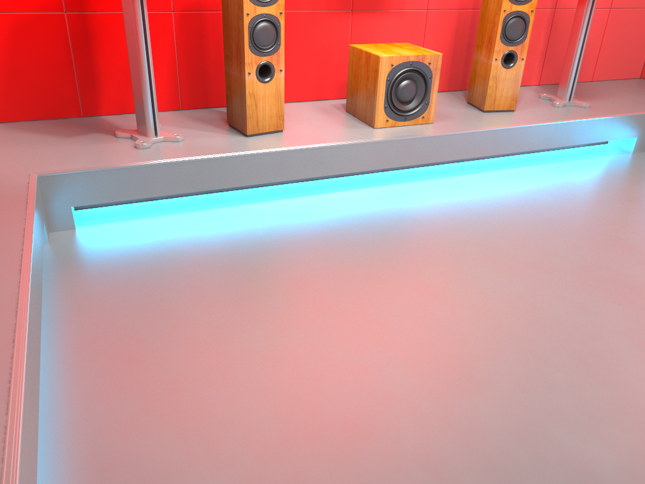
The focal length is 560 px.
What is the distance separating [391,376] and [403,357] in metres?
0.09

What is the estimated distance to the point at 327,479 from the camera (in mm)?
1273

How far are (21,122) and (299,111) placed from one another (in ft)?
4.63

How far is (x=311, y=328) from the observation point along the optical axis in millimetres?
1771

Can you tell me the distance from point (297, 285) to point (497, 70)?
191 cm

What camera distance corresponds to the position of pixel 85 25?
8.83 feet

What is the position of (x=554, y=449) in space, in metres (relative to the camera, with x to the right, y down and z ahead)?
(0.57, 0.51, 1.37)

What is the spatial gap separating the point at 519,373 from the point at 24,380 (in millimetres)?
1279

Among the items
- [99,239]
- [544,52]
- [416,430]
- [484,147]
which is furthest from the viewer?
[544,52]

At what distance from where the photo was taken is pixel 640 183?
9.88 ft

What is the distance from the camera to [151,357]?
1.62 meters

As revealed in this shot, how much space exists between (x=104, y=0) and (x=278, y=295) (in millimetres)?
1776

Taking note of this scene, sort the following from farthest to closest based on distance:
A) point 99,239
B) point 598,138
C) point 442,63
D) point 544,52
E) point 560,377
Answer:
point 544,52 → point 442,63 → point 598,138 → point 99,239 → point 560,377

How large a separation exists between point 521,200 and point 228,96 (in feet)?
5.00

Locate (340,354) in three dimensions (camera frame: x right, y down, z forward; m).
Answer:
(0.05, 0.34, 1.66)

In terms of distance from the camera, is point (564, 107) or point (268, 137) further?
point (564, 107)

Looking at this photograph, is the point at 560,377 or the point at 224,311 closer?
the point at 560,377

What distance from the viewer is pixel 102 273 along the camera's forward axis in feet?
6.63

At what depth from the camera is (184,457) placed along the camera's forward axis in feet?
4.31

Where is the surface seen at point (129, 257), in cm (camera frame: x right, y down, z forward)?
(-73, 6, 213)

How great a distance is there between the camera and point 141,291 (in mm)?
1923

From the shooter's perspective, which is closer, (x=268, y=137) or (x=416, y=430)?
(x=416, y=430)

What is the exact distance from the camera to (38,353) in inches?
56.8
